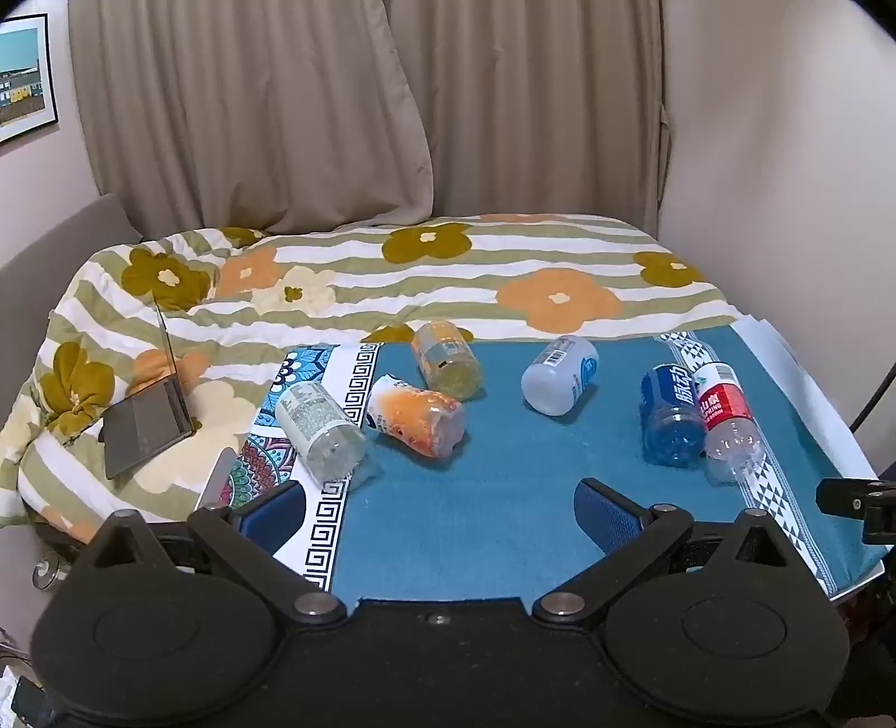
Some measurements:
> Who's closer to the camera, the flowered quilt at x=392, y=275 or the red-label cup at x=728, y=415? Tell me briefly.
The red-label cup, it seems.
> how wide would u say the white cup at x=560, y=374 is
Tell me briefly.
I'd put it at 6 cm.
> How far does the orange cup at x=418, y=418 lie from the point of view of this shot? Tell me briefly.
Close to 37 cm.
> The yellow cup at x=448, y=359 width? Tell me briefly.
I'd say 6 cm.
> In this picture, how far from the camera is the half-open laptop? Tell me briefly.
About 74 cm.
